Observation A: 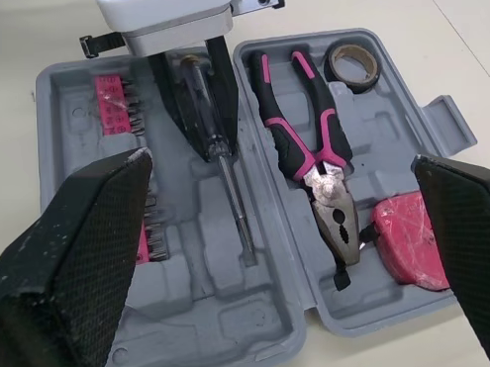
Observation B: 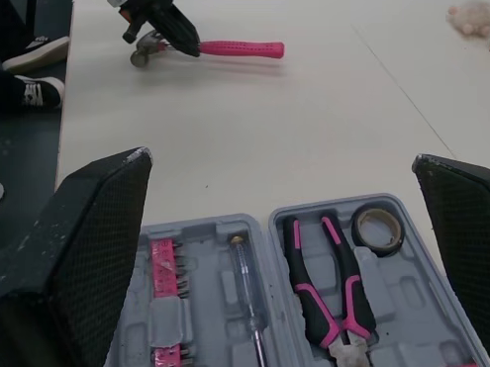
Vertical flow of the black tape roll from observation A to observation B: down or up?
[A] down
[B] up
A
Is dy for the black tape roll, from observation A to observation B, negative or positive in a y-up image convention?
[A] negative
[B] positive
A
